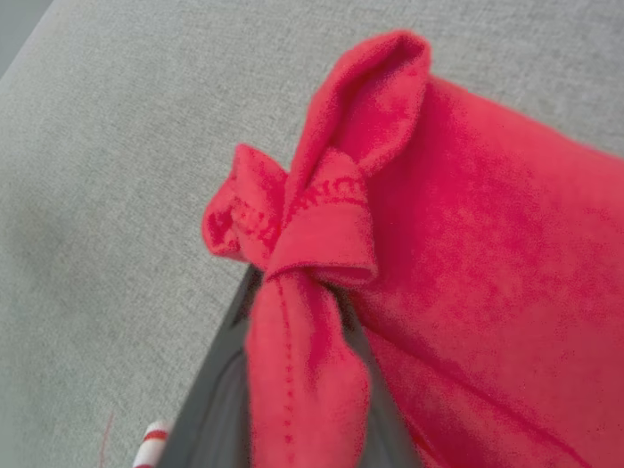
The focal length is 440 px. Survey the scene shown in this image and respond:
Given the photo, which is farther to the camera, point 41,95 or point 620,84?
point 41,95

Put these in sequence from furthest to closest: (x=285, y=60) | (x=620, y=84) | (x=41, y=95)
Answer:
(x=41, y=95), (x=285, y=60), (x=620, y=84)

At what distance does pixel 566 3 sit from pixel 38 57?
33.7 cm

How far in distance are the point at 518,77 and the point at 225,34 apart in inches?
5.80

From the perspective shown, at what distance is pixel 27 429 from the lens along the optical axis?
0.196 meters

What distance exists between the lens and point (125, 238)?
0.205m

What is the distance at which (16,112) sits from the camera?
29.7 cm

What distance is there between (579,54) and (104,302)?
0.212 m

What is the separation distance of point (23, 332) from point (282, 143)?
168mm

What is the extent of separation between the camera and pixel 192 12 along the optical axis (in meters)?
0.248

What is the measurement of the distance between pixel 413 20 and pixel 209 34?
11.2 centimetres

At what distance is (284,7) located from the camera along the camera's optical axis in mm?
214

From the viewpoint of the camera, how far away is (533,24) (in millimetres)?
153

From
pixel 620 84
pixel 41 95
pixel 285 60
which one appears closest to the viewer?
pixel 620 84

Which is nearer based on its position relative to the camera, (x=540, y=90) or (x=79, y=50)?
(x=540, y=90)

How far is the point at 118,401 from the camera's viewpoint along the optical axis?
0.177 metres

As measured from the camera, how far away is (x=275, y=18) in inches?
8.39

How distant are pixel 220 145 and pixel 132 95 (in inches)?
3.28

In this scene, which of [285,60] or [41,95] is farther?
[41,95]

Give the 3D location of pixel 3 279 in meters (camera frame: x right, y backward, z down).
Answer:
(-0.178, -0.242, 0.026)

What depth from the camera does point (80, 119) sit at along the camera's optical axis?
0.255 m

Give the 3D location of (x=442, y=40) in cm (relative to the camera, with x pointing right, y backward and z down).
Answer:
(4.9, -16.7, -7.3)

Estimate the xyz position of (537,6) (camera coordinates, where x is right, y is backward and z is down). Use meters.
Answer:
(0.080, -0.156, -0.080)
